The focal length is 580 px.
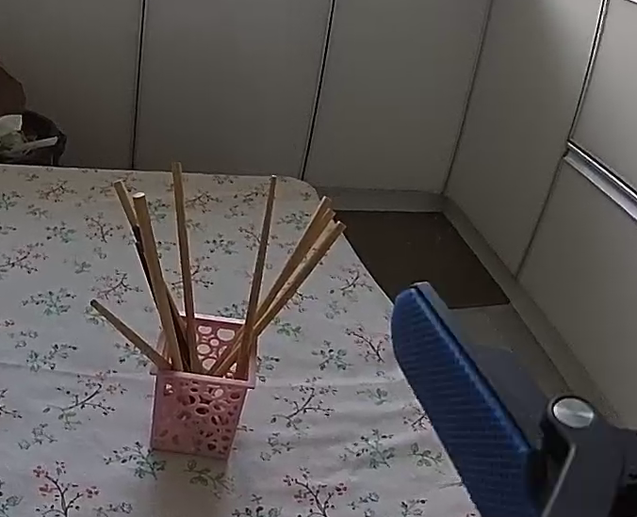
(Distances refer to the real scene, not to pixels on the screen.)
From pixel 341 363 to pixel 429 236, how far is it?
90.7cm

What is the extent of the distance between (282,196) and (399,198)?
69.6cm

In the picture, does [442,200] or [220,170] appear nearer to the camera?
[220,170]

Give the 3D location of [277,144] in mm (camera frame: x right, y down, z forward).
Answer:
(-91, -257, 1297)

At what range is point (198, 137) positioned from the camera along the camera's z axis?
1.230m

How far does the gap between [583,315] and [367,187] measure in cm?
64.1

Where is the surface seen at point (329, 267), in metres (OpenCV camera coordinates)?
(0.014, 0.012, 0.739)

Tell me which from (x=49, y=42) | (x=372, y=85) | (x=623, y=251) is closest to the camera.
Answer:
(x=623, y=251)

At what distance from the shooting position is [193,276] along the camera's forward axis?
2.177ft

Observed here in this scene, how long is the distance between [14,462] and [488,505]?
1.405ft

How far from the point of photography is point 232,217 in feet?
2.562

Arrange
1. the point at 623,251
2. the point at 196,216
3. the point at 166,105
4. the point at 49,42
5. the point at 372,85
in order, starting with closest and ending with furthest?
the point at 196,216 < the point at 623,251 < the point at 49,42 < the point at 166,105 < the point at 372,85

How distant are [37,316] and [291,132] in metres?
0.855

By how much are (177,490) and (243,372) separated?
4.42 inches

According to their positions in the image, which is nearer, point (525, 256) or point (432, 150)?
point (525, 256)

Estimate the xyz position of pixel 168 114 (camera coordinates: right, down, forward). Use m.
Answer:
(-0.317, -0.305, 1.177)

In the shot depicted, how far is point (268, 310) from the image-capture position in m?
0.448

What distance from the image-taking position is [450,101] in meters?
1.361

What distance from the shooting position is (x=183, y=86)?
115.2 centimetres

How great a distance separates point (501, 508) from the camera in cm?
8.2

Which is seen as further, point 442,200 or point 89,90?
point 442,200

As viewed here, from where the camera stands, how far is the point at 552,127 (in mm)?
1094

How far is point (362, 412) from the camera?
549 millimetres
